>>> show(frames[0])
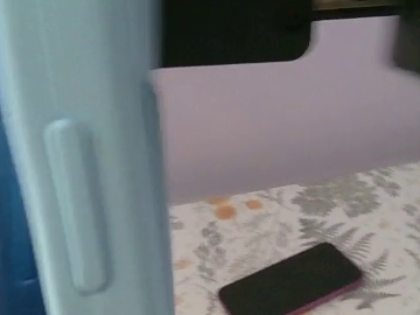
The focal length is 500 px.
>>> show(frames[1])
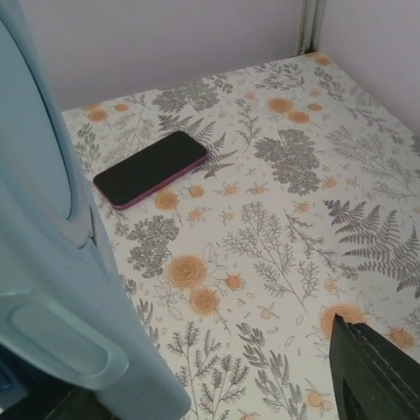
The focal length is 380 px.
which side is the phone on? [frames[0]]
Right.
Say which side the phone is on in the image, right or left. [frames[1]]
Left.
